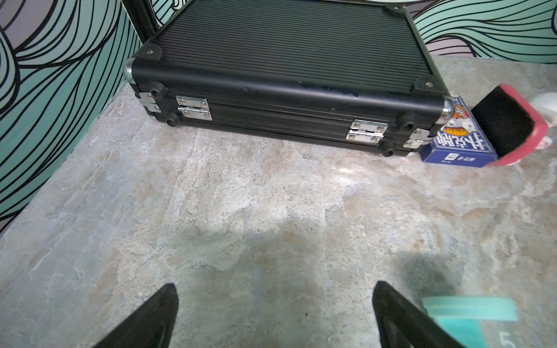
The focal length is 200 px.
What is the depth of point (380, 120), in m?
0.17
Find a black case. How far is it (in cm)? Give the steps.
Pixel: (285, 70)
Endpoints: (142, 45), (446, 88)
Span in pixels = √((446 − 142)² + (88 − 45)²) = 307 px
Actual span ≈ 28.2 cm
Distance from the camera = focal length × actual span ÷ span in pixels = 200 × 28.2 ÷ 307 = 18.4 cm
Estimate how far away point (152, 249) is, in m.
0.16
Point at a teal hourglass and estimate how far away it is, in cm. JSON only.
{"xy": [469, 313], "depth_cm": 10.7}
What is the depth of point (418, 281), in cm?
14.8
